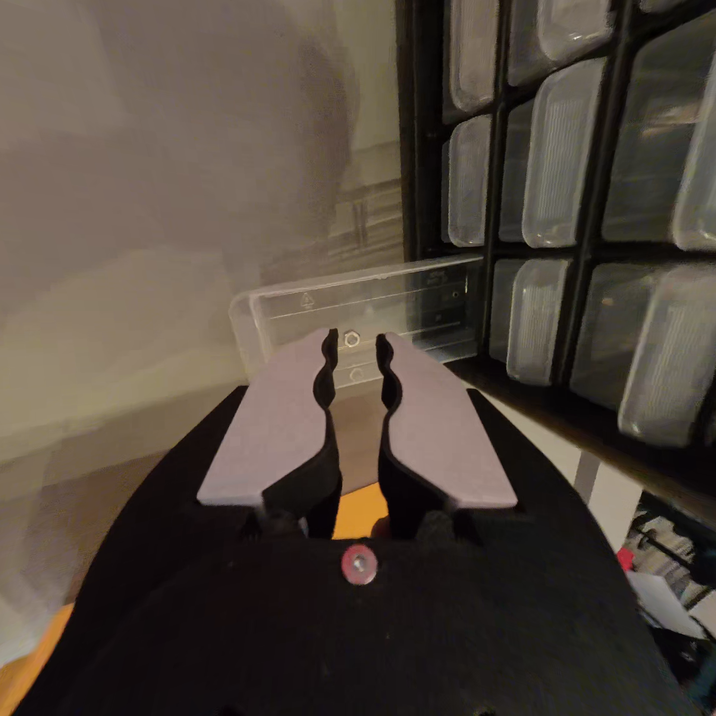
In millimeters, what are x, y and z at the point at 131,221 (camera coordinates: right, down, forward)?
(-110, -66, 146)

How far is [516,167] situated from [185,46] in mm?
155

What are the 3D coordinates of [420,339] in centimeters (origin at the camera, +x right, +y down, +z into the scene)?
(4.3, -1.3, 20.7)

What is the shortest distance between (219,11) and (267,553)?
21.0 cm

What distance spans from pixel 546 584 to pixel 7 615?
303mm

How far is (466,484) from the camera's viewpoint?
66 mm

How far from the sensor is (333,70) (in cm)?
15.6

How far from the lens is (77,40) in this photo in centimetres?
12.1

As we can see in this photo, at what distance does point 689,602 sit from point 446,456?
6.093 metres

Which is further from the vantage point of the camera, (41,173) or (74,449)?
(74,449)

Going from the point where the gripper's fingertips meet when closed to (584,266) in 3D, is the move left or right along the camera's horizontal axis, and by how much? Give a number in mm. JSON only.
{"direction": "right", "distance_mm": 84}

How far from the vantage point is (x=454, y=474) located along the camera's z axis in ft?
0.223

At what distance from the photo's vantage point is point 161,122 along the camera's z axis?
0.138 metres

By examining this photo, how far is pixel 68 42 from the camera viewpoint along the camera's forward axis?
0.120m

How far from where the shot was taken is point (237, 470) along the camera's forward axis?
0.068 meters

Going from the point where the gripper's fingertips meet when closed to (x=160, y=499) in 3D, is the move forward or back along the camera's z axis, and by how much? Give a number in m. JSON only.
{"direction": "back", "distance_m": 0.081}

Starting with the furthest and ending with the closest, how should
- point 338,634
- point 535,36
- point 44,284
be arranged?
point 44,284 > point 535,36 > point 338,634

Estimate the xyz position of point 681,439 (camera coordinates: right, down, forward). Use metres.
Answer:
(0.102, 0.026, 0.095)

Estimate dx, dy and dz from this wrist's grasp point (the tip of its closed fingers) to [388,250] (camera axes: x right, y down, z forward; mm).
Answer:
(20, -61, 56)

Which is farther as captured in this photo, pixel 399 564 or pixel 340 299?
pixel 340 299

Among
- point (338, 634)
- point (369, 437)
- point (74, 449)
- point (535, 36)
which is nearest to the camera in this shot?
point (338, 634)

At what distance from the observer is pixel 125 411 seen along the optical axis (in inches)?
6.76

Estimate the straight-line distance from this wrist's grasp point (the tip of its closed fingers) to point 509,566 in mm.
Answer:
107

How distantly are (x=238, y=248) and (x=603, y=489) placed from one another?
0.577m

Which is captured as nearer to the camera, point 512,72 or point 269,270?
point 512,72

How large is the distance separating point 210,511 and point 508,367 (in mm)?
132

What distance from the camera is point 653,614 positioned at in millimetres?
2277
